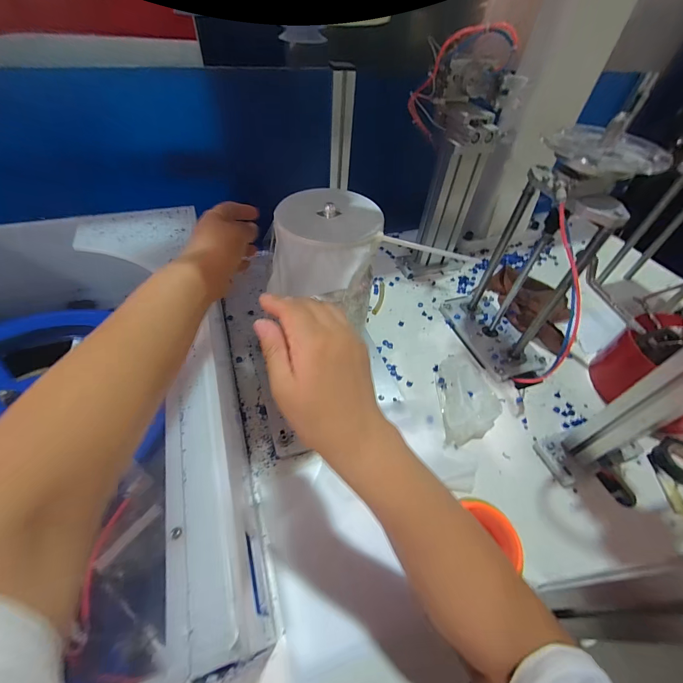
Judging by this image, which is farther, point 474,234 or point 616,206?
point 474,234

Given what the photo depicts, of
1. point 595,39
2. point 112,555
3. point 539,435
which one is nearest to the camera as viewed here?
point 112,555

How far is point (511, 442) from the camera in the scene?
496 mm

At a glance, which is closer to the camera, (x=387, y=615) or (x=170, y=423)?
(x=170, y=423)

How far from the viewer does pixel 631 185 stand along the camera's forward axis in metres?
1.355

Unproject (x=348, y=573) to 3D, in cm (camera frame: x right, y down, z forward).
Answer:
(0.8, 25.9, 36.4)

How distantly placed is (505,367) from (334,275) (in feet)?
1.367

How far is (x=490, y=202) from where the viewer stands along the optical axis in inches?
29.91

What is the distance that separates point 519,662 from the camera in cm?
21.8

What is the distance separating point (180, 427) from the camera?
282 millimetres

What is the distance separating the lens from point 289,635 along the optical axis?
338mm

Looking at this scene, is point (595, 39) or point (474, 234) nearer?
point (595, 39)

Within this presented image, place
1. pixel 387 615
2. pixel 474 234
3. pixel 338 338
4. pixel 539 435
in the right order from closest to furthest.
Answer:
pixel 338 338, pixel 387 615, pixel 539 435, pixel 474 234

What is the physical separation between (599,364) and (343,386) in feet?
1.942

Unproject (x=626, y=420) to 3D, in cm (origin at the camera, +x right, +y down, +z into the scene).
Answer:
(34.1, 9.5, 39.2)

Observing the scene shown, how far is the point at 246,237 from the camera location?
35.8cm

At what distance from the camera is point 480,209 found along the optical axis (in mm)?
773

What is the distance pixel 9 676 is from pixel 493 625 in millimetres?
254

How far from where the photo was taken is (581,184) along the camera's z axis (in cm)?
38.0

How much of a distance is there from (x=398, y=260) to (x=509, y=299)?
284 millimetres

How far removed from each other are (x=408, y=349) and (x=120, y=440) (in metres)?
0.475

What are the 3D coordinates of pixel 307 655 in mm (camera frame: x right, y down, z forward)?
(-34, 315, 328)

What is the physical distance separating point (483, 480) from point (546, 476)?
95 millimetres
